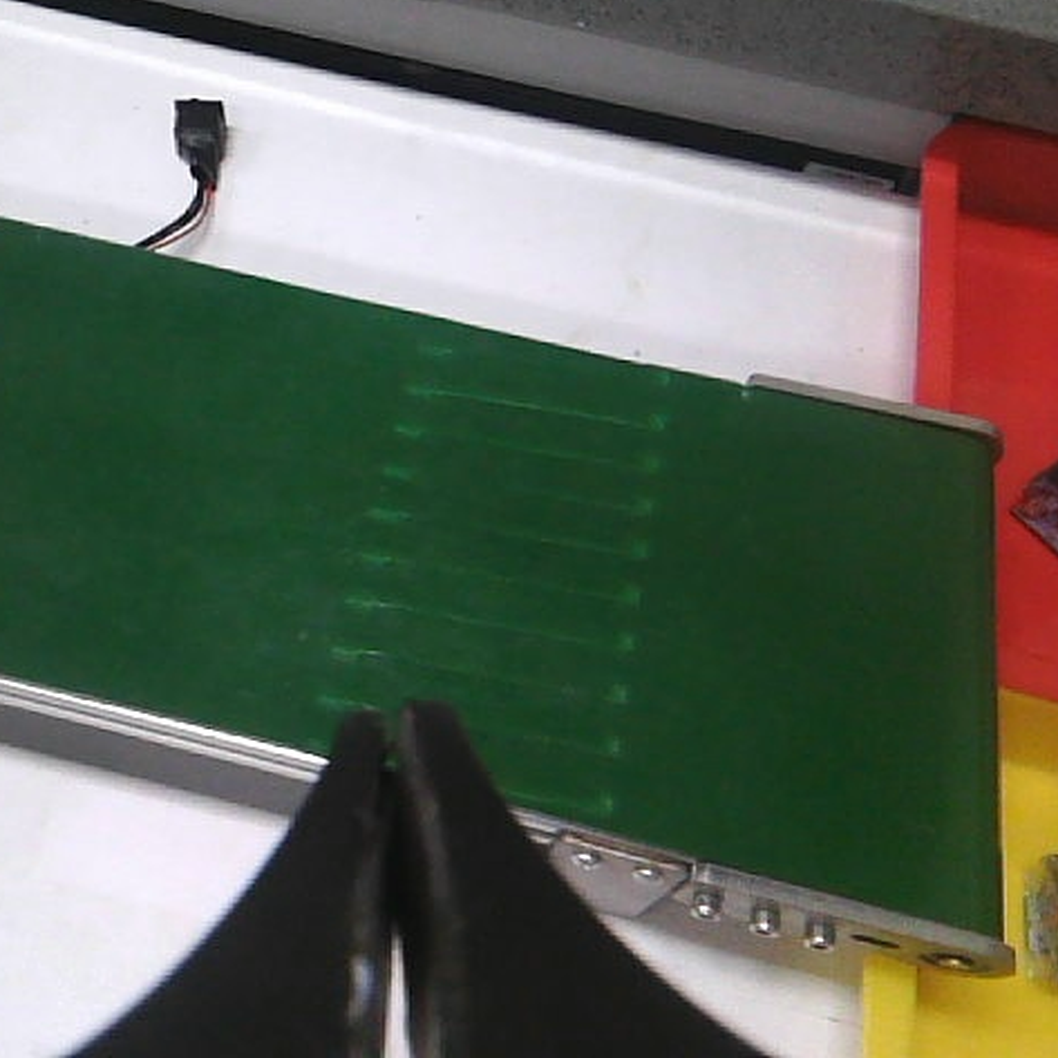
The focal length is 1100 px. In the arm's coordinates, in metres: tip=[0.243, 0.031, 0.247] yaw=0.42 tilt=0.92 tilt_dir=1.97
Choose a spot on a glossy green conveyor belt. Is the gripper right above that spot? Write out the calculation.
Glossy green conveyor belt: pixel (166, 486)
Going straight down, the gripper lands at: (399, 1013)
Error right in the image ≈ -0.066 m
Error up in the image ≈ 0.138 m
Image right, in the arm's axes = (cos(yaw), sin(yaw)) = (cos(0.42), sin(0.42)) = (0.913, 0.408)
Image up, in the arm's axes = (-sin(yaw), cos(yaw)) = (-0.408, 0.913)
Move = error right × image right + error up × image up = -0.066 × (0.913, 0.408) + 0.138 × (-0.408, 0.913) = (-0.117, 0.099) m
Goal = tip + move = (0.243, 0.031) + (-0.117, 0.099) = (0.126, 0.130) m
Length of the move = √((-0.117)² + 0.099²) = 0.153 m
Lined up (within 0.02 m)? 0.153 ≥ 0.02, so no
